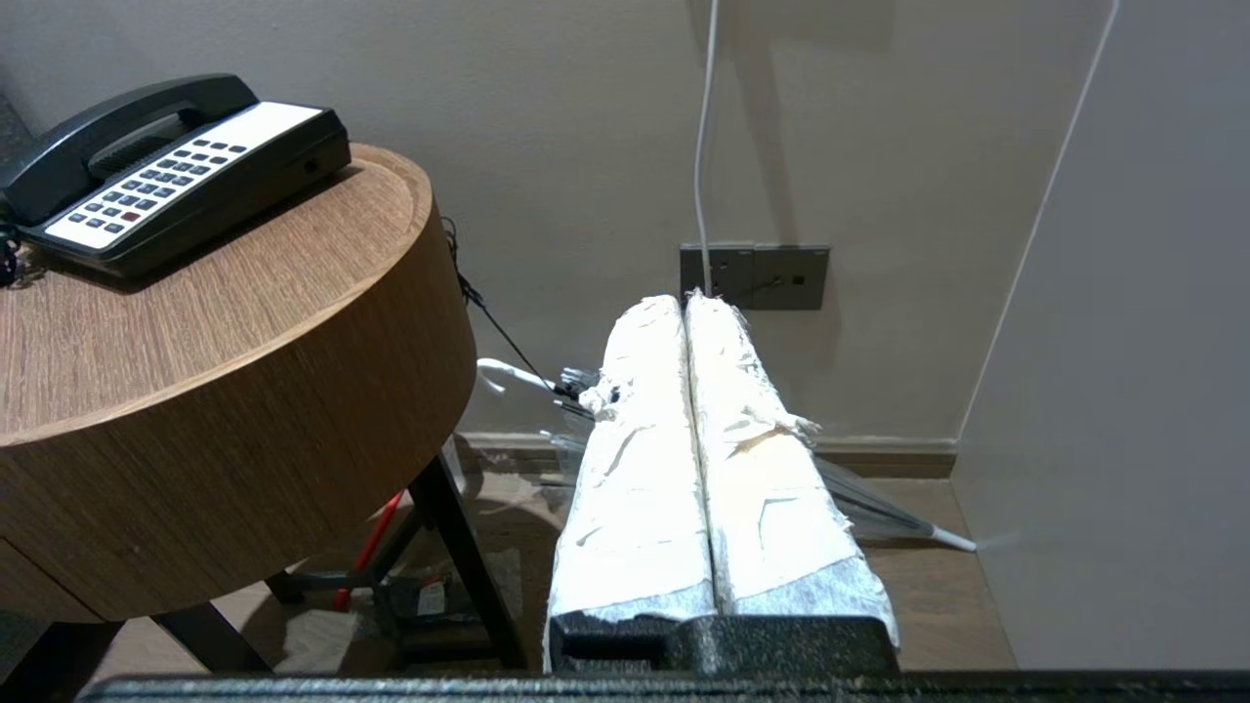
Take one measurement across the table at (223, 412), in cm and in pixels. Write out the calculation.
True size ≈ 21.7 cm
Endpoints: (167, 276), (286, 565)
Apparent size = sqrt((286 - 167)^2 + (565 - 276)^2) = 313 px
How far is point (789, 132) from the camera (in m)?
0.643
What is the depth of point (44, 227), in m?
0.440
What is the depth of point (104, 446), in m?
0.315
